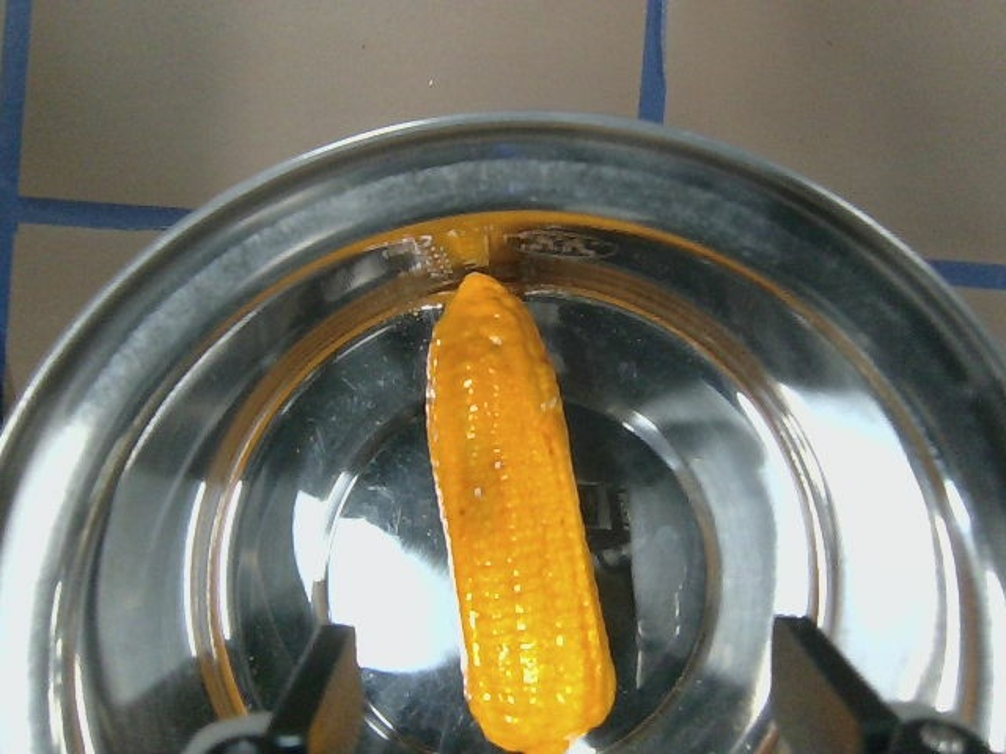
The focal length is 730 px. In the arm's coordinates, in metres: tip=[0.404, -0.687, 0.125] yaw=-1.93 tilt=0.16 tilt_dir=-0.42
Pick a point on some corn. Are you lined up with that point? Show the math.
Corn: pixel (536, 663)
Spot straight below the gripper: (549, 598)
Error right in the image ~ -0.003 m
Error up in the image ~ -0.018 m
Image right, in the arm's axes = (cos(yaw), sin(yaw)) = (cos(-1.93), sin(-1.93)) = (-0.352, -0.936)
Image up, in the arm's axes = (-sin(yaw), cos(yaw)) = (0.936, -0.352)
Move = error right * image right + error up * image up = -0.003 * (-0.352, -0.936) + (-0.018) * (0.936, -0.352) = (-0.016, 0.009) m
Target = tip + move = (0.404, -0.687) + (-0.016, 0.009) = (0.388, -0.678) m
Distance to move = sqrt((-0.016)**2 + 0.009**2) = 0.018 m
Lined up (within 0.02 m)? 0.018 < 0.02, so yes
